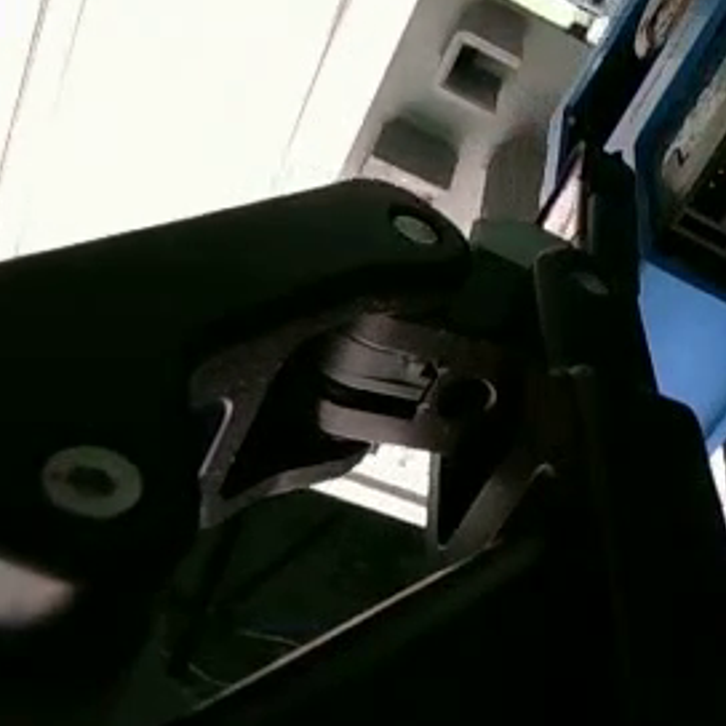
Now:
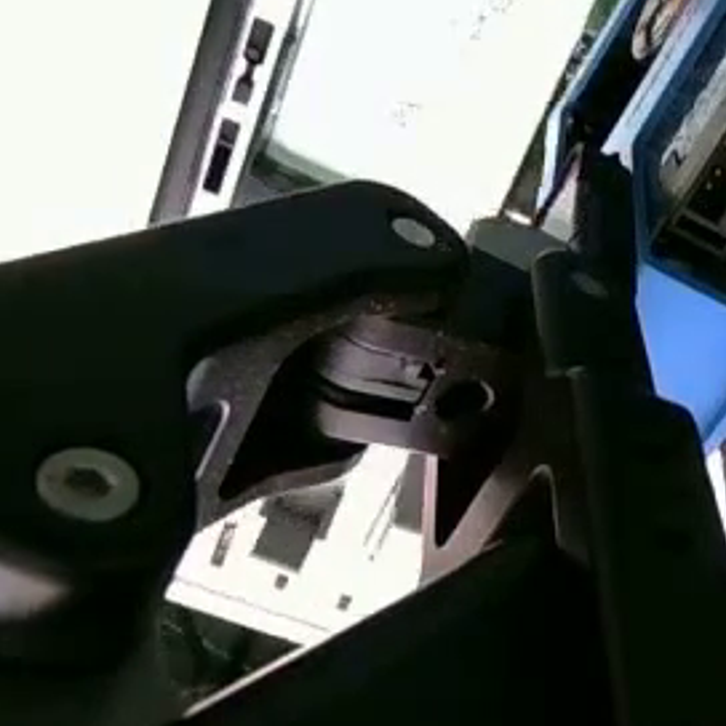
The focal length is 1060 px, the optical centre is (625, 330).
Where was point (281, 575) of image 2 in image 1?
hidden
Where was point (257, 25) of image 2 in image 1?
out of view
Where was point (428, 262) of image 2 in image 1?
on the gripper
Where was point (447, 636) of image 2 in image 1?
on the gripper
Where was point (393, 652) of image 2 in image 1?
on the gripper
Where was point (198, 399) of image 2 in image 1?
on the gripper
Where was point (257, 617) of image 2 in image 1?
hidden
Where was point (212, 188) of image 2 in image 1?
out of view
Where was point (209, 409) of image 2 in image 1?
on the gripper
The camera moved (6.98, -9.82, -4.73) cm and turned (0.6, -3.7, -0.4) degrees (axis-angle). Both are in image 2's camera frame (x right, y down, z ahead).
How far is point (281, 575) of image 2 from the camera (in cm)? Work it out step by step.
Same point in image 1: hidden, so can't triangulate
Depth by eye ≈ 64.1 cm
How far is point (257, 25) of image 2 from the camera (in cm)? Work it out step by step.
Same point in image 1: out of view, so can't triangulate
Depth by eye ≈ 30.8 cm
